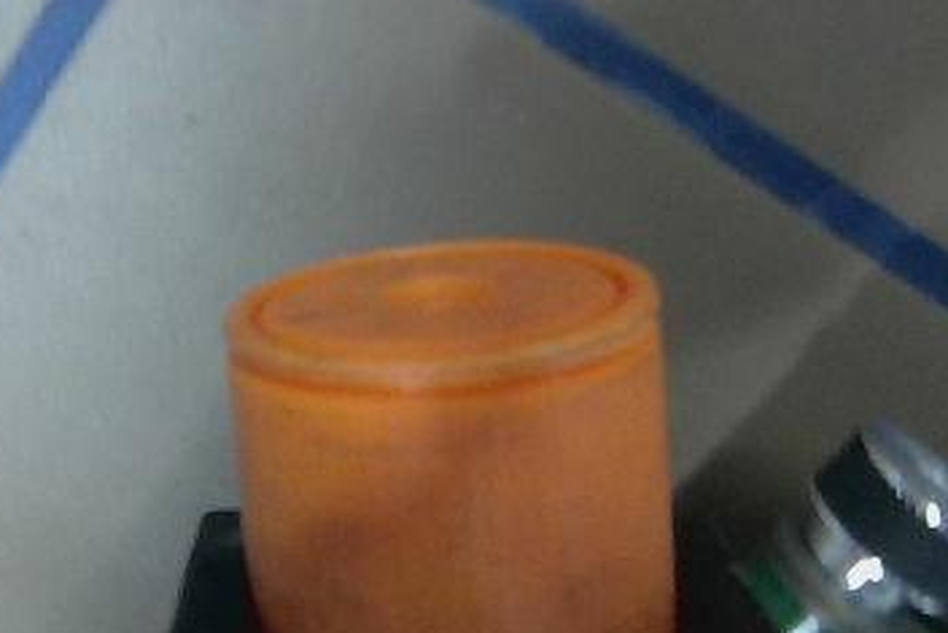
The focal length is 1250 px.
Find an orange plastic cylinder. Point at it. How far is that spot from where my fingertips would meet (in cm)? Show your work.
Where the fingertips would meet: pixel (451, 582), depth: about 16.0 cm
Orange plastic cylinder: pixel (451, 405), depth: about 11.7 cm
Forward = object depth - fingertip depth = 11.7 - 16.0 = -4.3 cm
Right of the fingertips: about -0.3 cm
Down from the fingertips: about -3.2 cm
Distance = sqrt(forward^2 + right^2 + down^2) = sqrt((-4.3)^2 + (-0.3)^2 + (-3.2)^2) = 5.4 cm
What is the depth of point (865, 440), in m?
0.202
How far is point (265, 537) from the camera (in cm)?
12.9
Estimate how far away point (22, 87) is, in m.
0.255
